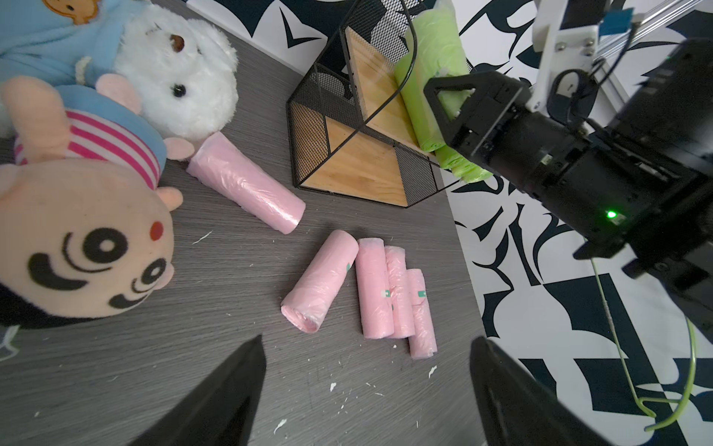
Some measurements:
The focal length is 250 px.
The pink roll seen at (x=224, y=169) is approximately 4.9 cm in width.
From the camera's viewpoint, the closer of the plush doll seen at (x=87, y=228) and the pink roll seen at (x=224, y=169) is the plush doll.
